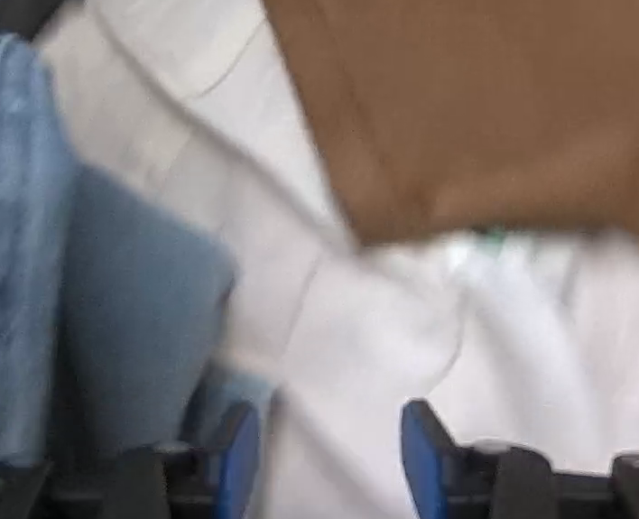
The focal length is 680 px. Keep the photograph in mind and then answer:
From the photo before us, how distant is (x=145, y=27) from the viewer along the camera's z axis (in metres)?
0.248

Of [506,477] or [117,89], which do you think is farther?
[117,89]

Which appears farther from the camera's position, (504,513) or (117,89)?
(117,89)

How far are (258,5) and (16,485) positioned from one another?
20.7 centimetres

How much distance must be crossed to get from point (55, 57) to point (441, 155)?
0.163 meters

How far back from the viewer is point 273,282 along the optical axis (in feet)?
0.683

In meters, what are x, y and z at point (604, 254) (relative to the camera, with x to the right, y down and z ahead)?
(0.092, -0.001, 0.202)

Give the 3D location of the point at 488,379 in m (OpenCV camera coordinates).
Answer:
(0.049, 0.035, 0.188)

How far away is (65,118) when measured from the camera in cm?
24.0

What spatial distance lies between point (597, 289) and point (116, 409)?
14.8 cm

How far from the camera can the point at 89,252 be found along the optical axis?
0.549 feet

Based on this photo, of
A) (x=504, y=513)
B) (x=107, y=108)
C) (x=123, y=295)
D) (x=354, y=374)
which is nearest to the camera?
(x=504, y=513)

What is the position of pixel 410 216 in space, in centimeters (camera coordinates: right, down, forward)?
(2.8, -1.3, 20.2)

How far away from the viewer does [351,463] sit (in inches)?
7.47

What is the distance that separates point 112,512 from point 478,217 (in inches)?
5.86

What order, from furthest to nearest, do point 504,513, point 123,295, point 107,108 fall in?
point 107,108 > point 123,295 > point 504,513

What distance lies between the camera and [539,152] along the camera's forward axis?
0.679ft

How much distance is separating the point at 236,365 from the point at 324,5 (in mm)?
134

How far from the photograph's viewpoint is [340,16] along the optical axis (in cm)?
23.2

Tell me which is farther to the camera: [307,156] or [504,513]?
[307,156]

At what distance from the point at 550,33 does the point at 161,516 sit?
0.680ft

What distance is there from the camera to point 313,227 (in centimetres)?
21.1

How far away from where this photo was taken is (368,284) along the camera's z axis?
8.00 inches
